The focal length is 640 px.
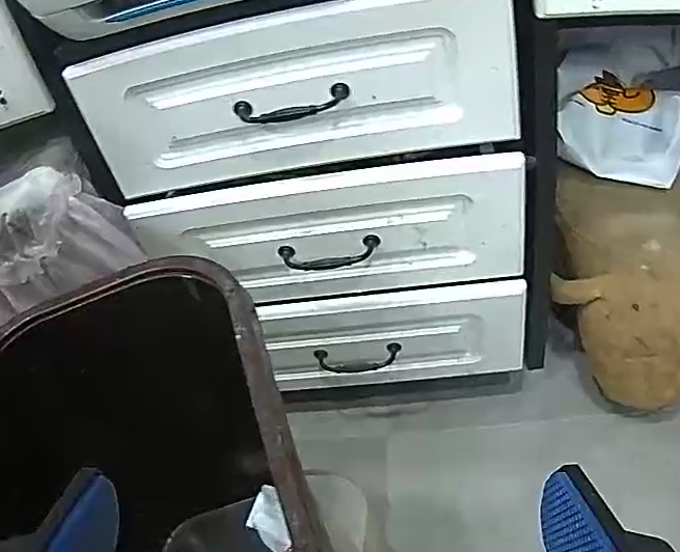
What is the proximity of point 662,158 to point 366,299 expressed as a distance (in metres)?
0.438

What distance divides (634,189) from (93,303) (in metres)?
0.692

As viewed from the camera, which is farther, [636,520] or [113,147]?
[636,520]

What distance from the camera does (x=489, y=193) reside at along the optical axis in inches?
25.61

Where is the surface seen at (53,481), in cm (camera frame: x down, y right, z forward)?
(16.0, -22.6, 44.9)

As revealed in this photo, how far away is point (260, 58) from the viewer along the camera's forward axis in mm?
570

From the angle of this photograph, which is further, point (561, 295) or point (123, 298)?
point (561, 295)

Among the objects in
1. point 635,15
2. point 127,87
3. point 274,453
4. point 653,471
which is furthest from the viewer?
point 653,471

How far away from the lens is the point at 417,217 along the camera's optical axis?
67.7 centimetres

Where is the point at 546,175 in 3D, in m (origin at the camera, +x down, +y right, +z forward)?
(-0.110, 0.223, 0.660)

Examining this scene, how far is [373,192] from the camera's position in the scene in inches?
25.87

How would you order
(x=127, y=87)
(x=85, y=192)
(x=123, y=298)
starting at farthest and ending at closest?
(x=85, y=192) → (x=127, y=87) → (x=123, y=298)

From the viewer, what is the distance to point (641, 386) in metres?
0.768

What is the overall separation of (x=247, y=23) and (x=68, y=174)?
287mm

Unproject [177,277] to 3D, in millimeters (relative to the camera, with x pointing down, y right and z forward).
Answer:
(0, -109, 420)

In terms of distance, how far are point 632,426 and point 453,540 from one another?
11.98 inches

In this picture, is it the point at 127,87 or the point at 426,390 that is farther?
the point at 426,390

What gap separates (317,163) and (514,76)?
21.7cm

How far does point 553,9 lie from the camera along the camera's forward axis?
517 mm

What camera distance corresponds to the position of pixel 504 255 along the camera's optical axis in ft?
2.326

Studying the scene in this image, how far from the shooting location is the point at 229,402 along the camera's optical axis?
510mm

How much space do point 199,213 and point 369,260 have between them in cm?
19.7

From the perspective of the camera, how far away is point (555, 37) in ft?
1.825
